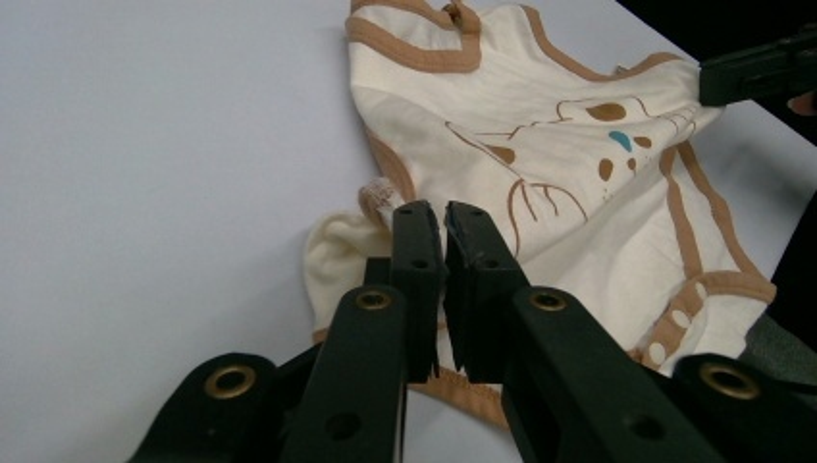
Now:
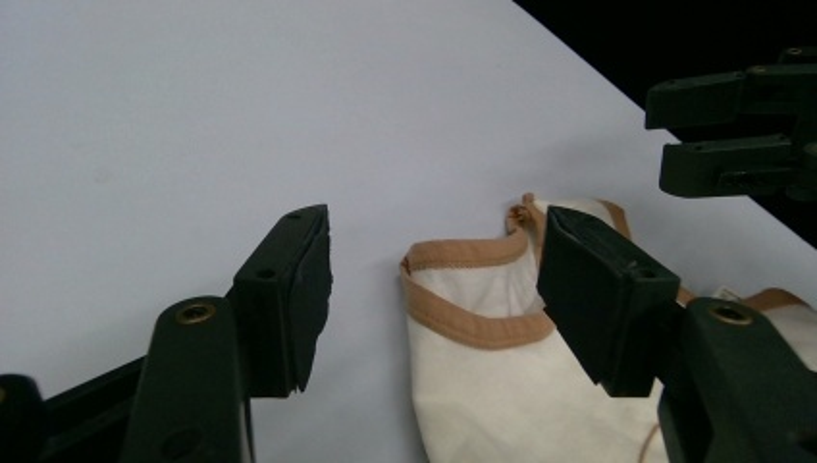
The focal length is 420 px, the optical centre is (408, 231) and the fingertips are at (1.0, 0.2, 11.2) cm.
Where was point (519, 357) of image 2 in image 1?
[438, 82]
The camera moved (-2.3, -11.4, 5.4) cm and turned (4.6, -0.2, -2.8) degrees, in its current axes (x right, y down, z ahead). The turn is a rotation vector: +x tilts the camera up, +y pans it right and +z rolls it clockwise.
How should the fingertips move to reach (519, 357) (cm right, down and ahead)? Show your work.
Same point in image 1: (438, 82)
Lens distortion: small
With the camera's turn undone = (438, 82) rotated by (-4.6, 0.2, 2.8) degrees = (445, 121)
Disparity in y = 121 − 357 = -236 px
Pixels from centre = 121 − 231 = -110 px
Depth = (focal length × move down − pixels from centre × move ahead) ÷ disparity = (420 × (-11.4) − (-110) × 5.4) ÷ (-236) = (-4788 − (-594)) ÷ (-236) = -4194 ÷ (-236) = 17.8 cm
Right of the camera = (x − centre x) × depth ÷ focal length = (519 − 408) × 17.8 ÷ 420 = 4.7 cm
Down from the camera = (y − centre y) × depth ÷ focal length = (357 − 231) × 17.8 ÷ 420 = 5.3 cm
From the fingertips = (right, down, depth) − fingertips = (4.7, 5.3, 17.8) − (1.0, 0.2, 11.2) = (3.7, 5.1, 6.6) cm
Between the fingers? no
